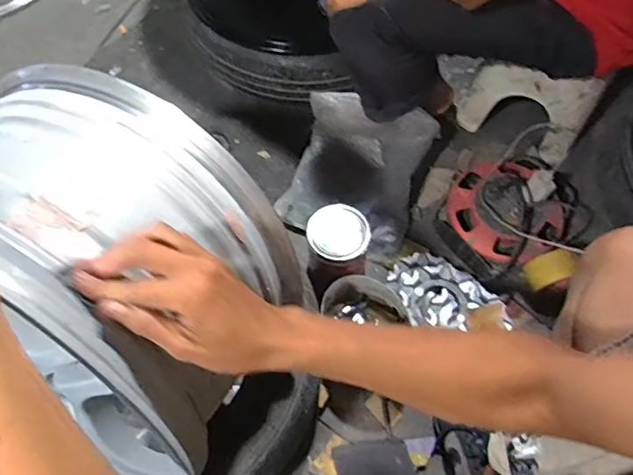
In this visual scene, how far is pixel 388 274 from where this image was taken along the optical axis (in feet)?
3.03

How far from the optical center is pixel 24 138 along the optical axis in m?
0.46

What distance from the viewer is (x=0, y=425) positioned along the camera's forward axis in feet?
0.89

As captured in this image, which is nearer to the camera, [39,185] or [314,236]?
[39,185]

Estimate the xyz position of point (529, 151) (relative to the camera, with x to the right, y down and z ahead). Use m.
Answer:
(0.438, -0.177, 1.052)

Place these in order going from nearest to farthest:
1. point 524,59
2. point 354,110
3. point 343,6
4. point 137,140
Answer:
point 137,140
point 343,6
point 524,59
point 354,110

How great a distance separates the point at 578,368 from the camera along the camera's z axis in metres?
0.39

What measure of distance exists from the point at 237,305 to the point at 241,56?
2.449 feet

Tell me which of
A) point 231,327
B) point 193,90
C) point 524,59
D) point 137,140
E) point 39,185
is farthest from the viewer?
point 193,90

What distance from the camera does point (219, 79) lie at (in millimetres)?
1093

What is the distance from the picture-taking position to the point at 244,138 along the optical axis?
108.4 cm

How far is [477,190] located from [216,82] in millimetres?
585

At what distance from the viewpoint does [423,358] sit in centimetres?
41.5

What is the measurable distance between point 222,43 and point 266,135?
0.654ft

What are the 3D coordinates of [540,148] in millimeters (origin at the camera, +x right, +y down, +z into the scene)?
(453, -180, 1037)

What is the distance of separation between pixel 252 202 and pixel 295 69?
573 millimetres

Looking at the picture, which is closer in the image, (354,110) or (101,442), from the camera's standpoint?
(101,442)

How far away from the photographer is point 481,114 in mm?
1040

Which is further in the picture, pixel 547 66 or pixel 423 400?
pixel 547 66

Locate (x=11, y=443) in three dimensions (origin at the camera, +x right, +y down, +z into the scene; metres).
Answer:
(-0.159, 0.108, 0.268)

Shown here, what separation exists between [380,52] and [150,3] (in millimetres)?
728

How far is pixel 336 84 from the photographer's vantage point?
1.02 metres

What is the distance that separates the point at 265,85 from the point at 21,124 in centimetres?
63.8
